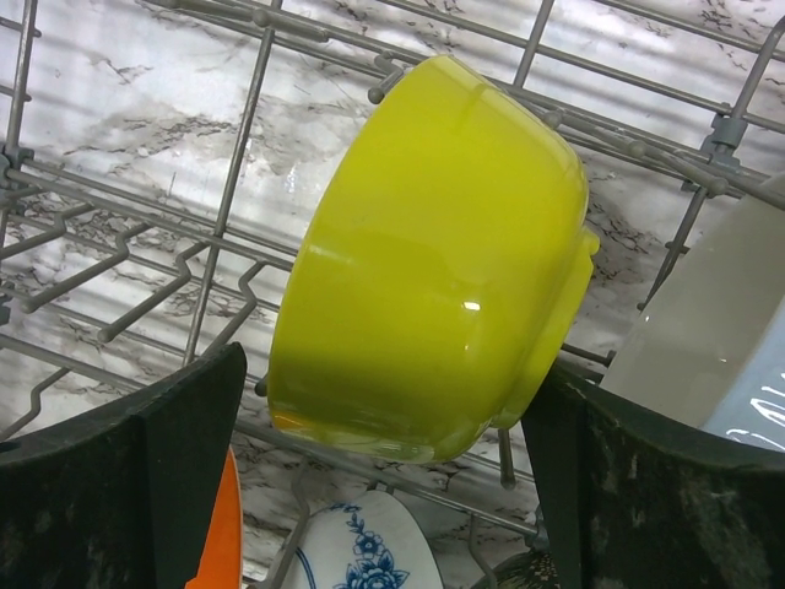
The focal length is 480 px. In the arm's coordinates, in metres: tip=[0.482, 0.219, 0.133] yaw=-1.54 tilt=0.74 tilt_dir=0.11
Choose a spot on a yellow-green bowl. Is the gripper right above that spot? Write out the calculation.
Yellow-green bowl: at (443, 270)
Where the gripper would land: (377, 361)
Offset right in the image ≈ 0.020 m
Offset up in the image ≈ 0.031 m
Image right, in the arm's axes = (cos(yaw), sin(yaw)) = (cos(-1.54), sin(-1.54)) = (0.031, -1.000)
Image up, in the arm's axes = (-sin(yaw), cos(yaw)) = (1.000, 0.031)
Move = offset right × image right + offset up × image up = 0.020 × (0.031, -1.000) + 0.031 × (1.000, 0.031) = (0.032, -0.019) m
Target = tip + move = (0.482, 0.219) + (0.032, -0.019) = (0.514, 0.200) m
Distance to move = √(0.032² + (-0.019)²) = 0.037 m
Lined up (within 0.02 m)? 0.037 ≥ 0.02, so no
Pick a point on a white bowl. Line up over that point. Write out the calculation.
White bowl: at (366, 542)
Where the gripper would land: (377, 361)
Offset right in the image ≈ -0.011 m
Offset up in the image ≈ -0.084 m
Image right, in the arm's axes = (cos(yaw), sin(yaw)) = (cos(-1.54), sin(-1.54)) = (0.031, -1.000)
Image up, in the arm's axes = (-sin(yaw), cos(yaw)) = (1.000, 0.031)
Move = offset right × image right + offset up × image up = -0.011 × (0.031, -1.000) + (-0.084) × (1.000, 0.031) = (-0.084, 0.008) m
Target = tip + move = (0.482, 0.219) + (-0.084, 0.008) = (0.398, 0.227) m
Distance to move = √((-0.084)² + 0.008²) = 0.084 m
Lined up already (within 0.02 m)? 0.084 ≥ 0.02, so no
